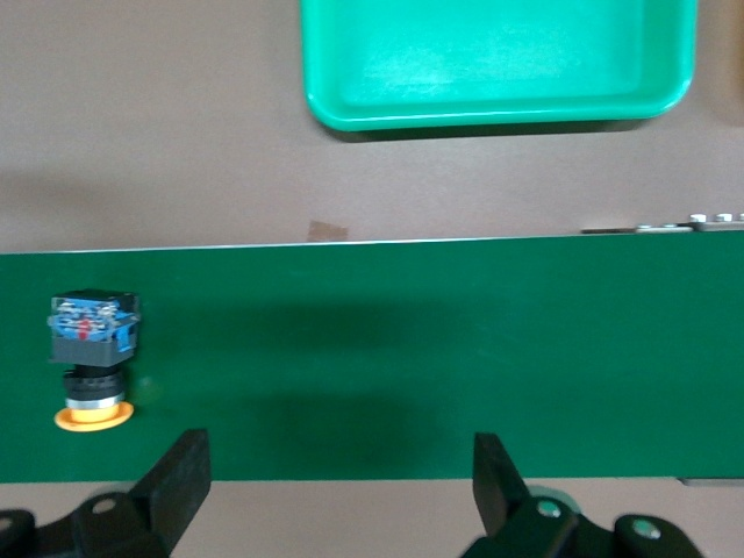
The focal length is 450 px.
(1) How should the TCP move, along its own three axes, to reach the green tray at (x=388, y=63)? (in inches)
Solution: 0.9 inches to the right, 7.7 inches up, 7.0 inches forward
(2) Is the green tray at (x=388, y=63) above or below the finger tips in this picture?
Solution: Above
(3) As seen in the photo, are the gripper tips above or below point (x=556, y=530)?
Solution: Above
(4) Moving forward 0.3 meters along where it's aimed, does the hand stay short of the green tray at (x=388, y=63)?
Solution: No
